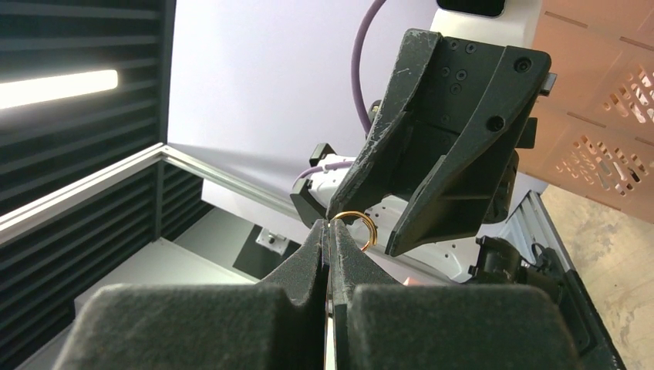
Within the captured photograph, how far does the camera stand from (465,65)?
185 mm

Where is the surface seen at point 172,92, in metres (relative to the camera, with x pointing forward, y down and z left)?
(0.883, -0.261, 0.427)

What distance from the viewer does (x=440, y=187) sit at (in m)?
0.151

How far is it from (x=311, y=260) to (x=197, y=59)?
862 mm

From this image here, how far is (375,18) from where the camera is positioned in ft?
2.172

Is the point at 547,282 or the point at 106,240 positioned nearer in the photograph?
the point at 547,282

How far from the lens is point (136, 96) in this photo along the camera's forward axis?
2667mm

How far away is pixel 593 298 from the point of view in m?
0.446

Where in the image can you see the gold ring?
(355, 227)

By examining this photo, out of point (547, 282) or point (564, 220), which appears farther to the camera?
point (564, 220)

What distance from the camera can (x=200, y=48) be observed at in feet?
2.621

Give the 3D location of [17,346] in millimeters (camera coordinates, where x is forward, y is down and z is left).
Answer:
(2616, 1228, 2487)

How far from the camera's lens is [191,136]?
3.076 ft

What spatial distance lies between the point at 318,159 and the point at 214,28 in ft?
1.644

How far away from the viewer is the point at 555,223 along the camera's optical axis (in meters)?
0.604

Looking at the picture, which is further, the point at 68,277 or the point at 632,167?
the point at 68,277

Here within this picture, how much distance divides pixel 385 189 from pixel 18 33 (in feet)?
8.226

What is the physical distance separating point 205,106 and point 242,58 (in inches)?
7.07
